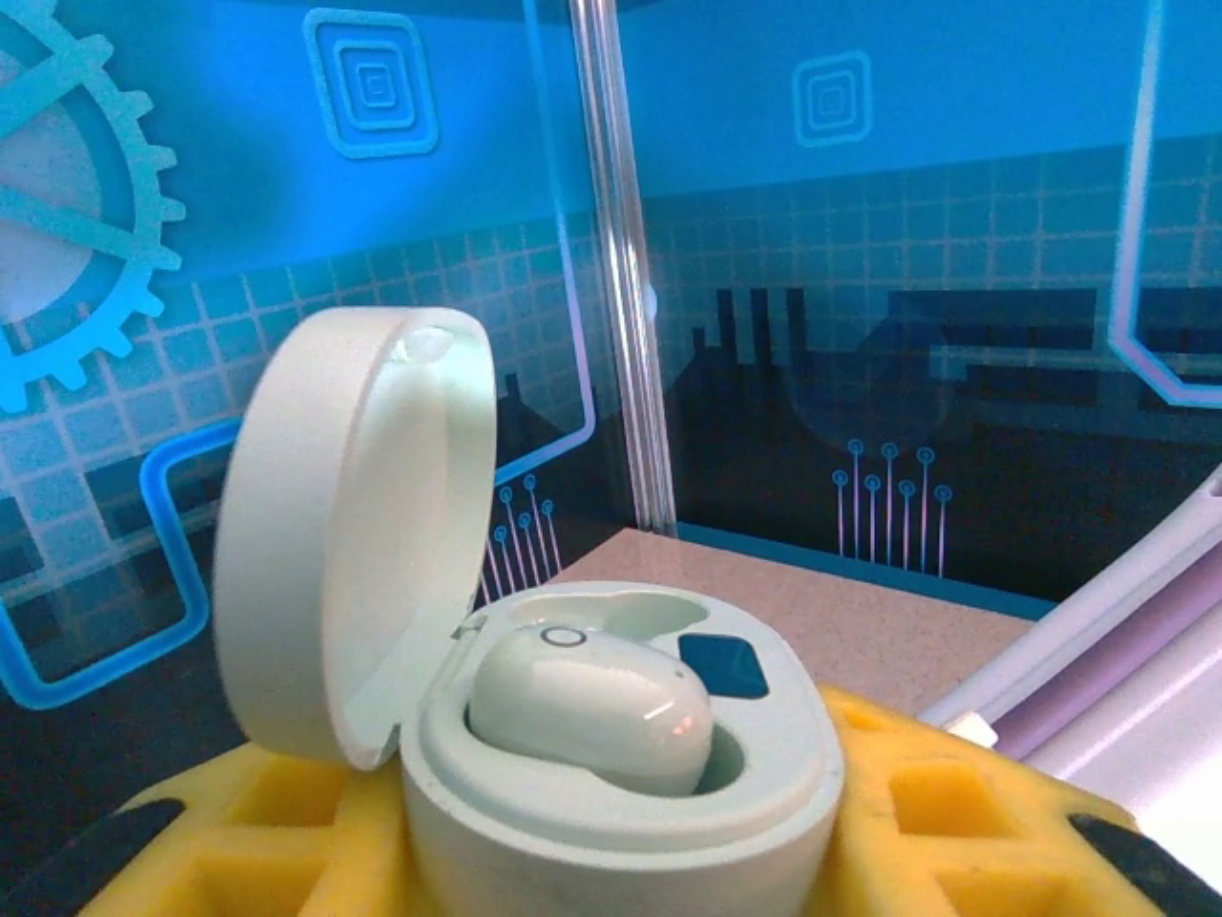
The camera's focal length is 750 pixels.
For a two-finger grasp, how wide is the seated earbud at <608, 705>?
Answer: My estimate is 0.011 meters.
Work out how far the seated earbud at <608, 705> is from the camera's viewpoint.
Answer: It's roughly 0.058 meters from the lens.
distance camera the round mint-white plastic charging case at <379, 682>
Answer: Close to 0.069 meters.
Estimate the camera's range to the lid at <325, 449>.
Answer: The camera is 0.047 meters from the lid at <325, 449>.
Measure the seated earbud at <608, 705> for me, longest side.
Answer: Best guess, 0.020 meters.
